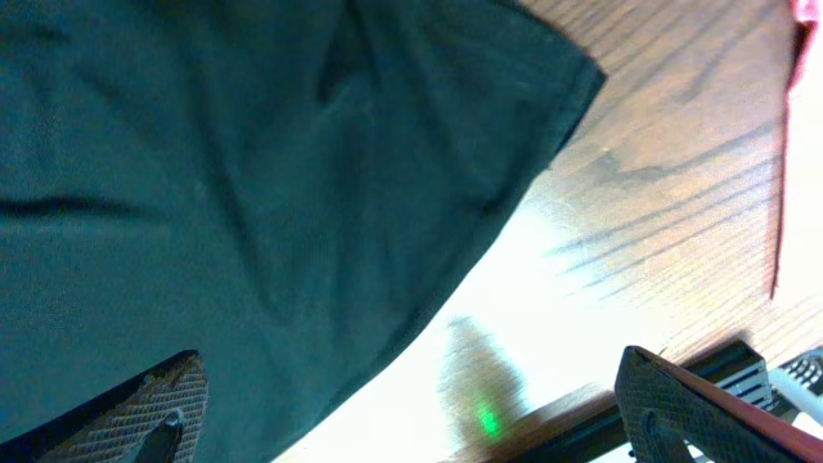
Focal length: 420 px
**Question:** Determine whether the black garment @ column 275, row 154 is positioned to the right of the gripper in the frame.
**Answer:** no

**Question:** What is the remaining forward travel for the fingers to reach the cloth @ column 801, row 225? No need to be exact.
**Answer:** 16 centimetres

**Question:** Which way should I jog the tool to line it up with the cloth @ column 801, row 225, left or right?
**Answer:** right

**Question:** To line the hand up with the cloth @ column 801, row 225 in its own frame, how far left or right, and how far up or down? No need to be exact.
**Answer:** right: 24 centimetres, down: 3 centimetres

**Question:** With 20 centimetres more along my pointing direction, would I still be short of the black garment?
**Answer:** no

